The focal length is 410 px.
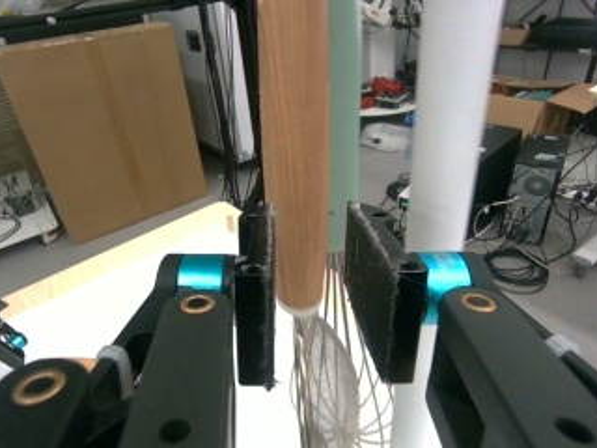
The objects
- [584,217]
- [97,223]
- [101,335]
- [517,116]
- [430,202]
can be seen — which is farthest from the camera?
[517,116]

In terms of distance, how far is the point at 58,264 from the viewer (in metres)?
1.77

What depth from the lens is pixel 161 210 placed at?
2.12 meters

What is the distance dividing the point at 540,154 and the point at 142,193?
1.76 m

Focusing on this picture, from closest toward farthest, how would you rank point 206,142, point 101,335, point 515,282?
1. point 101,335
2. point 515,282
3. point 206,142

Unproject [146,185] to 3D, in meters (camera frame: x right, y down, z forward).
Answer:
(-0.776, -0.195, 2.013)

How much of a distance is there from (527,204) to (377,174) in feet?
2.82

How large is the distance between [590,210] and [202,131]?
2042 millimetres

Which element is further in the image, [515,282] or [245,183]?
[245,183]

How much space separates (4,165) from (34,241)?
65.7 centimetres

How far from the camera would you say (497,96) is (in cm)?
234.7

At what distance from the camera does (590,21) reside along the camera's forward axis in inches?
95.58

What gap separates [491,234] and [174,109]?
153.5 cm

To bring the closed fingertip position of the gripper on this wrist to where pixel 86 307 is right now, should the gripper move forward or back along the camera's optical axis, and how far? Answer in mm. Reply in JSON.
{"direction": "forward", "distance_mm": 475}

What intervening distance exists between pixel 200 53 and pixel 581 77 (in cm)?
229.6

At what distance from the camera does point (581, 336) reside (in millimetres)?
1268

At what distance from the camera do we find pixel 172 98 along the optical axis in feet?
6.31

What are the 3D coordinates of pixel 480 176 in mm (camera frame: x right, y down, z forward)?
(667, -176, 1540)

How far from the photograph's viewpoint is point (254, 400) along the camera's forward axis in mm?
438

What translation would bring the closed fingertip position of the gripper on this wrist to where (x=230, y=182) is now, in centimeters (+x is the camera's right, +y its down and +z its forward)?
(-26.7, -17.1, 144.3)

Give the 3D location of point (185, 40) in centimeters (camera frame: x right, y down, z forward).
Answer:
(-62.4, -101.3, 218.4)

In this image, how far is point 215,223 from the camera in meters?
0.78

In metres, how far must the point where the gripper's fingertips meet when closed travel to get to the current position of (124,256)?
0.68

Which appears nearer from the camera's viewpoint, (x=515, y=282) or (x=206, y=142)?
(x=515, y=282)

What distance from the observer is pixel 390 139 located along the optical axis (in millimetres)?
2643

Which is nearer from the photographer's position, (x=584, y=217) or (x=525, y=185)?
(x=525, y=185)

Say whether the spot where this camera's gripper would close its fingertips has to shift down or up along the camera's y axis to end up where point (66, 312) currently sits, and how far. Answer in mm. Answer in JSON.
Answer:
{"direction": "down", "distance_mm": 125}
